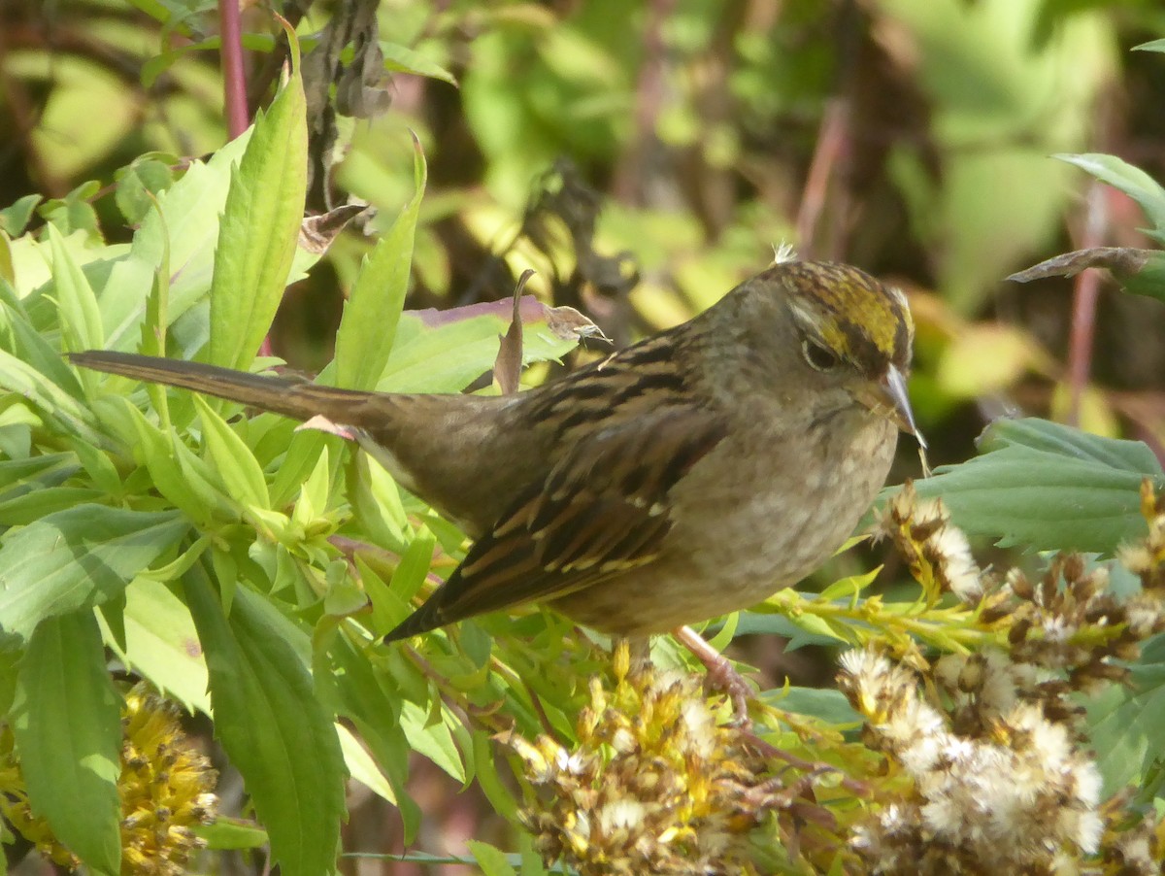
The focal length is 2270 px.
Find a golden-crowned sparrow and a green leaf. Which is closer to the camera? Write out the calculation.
Golden-crowned sparrow: at (642, 454), depth ≈ 44.6 cm
Green leaf: at (260, 231), depth ≈ 38.0 cm
Depths: 38.0 < 44.6
Closer: green leaf
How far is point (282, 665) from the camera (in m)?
0.37
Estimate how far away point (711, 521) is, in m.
0.44
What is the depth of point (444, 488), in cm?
44.7
